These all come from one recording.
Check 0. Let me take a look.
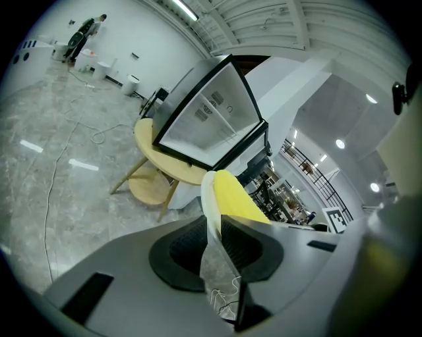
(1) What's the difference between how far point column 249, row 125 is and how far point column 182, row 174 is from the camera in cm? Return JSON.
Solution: {"estimate_cm": 12.4}
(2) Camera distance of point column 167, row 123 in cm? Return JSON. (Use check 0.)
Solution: {"estimate_cm": 33.6}
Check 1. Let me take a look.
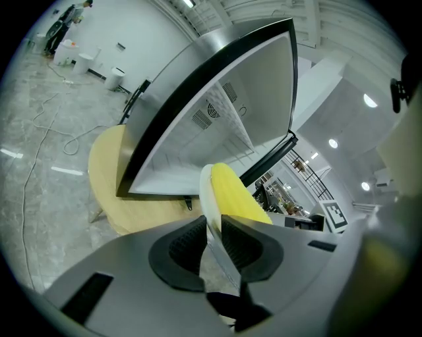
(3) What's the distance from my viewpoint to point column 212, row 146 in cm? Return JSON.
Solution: {"estimate_cm": 50.7}
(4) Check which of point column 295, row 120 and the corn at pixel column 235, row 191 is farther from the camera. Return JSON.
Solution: {"estimate": "point column 295, row 120"}
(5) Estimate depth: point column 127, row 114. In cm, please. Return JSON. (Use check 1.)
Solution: {"estimate_cm": 92.2}
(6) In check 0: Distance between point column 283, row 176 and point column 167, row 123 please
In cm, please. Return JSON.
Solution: {"estimate_cm": 684.7}
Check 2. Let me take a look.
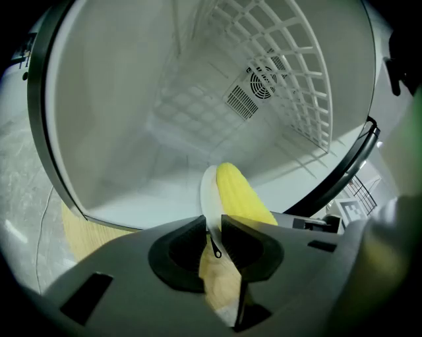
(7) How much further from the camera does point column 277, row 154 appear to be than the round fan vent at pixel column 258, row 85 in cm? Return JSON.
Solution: {"estimate_cm": 10.3}
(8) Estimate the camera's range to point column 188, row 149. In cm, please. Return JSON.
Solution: {"estimate_cm": 24.2}
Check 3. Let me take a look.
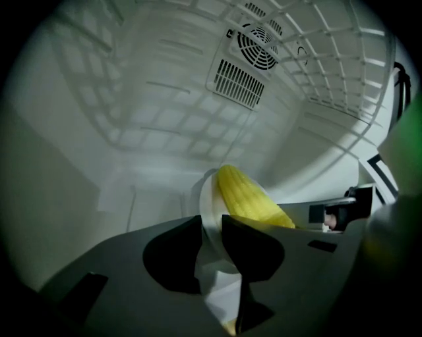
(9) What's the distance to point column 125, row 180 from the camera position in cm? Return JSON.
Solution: {"estimate_cm": 11.6}
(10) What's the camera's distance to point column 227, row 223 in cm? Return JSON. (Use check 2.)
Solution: {"estimate_cm": 9.0}
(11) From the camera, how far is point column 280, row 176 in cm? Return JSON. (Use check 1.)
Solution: {"estimate_cm": 547.4}
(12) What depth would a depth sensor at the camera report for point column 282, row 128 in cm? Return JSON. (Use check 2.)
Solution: {"estimate_cm": 28.1}
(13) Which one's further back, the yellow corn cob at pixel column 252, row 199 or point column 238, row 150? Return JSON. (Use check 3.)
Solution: {"estimate": "point column 238, row 150"}
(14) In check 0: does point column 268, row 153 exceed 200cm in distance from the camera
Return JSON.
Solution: {"estimate": false}
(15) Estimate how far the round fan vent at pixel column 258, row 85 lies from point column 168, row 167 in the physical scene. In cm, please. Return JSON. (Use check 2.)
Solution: {"estimate_cm": 26.4}
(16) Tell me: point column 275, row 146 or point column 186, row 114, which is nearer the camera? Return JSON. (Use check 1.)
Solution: {"estimate": "point column 186, row 114"}
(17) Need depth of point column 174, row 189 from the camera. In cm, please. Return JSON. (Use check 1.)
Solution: {"estimate_cm": 26.6}
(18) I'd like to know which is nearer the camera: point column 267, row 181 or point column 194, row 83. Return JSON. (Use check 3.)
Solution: {"estimate": "point column 194, row 83"}
